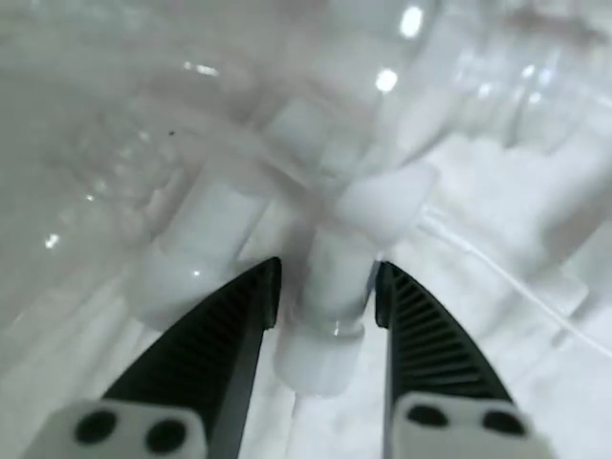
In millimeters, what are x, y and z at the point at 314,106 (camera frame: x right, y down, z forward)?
(0, -30, 103)

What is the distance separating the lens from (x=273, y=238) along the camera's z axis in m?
0.12

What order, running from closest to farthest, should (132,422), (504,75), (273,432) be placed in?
(132,422) → (504,75) → (273,432)

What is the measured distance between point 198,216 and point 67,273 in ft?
0.15

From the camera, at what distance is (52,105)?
0.351ft

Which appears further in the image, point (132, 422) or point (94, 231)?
point (94, 231)

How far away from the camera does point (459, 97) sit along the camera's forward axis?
0.10 metres

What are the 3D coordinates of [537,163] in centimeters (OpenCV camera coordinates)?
(5.7, -1.7, 11.1)

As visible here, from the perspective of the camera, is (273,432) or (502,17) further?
(273,432)

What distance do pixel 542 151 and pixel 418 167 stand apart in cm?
3.2

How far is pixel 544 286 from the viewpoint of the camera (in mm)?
124

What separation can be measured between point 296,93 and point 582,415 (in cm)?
13.6

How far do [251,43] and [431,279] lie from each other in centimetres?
7.8

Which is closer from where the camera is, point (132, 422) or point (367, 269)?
point (132, 422)

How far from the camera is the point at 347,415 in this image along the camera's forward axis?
0.14 metres

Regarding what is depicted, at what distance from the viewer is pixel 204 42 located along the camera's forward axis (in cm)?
10.1

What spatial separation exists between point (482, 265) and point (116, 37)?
0.11 metres

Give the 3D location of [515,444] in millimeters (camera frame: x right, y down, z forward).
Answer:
(33, 36, 72)

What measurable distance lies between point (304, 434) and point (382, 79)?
113 millimetres

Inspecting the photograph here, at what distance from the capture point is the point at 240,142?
0.357ft

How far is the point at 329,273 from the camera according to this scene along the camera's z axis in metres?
0.11

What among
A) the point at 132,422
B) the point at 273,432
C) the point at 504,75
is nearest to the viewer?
the point at 132,422

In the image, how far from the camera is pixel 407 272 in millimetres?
122
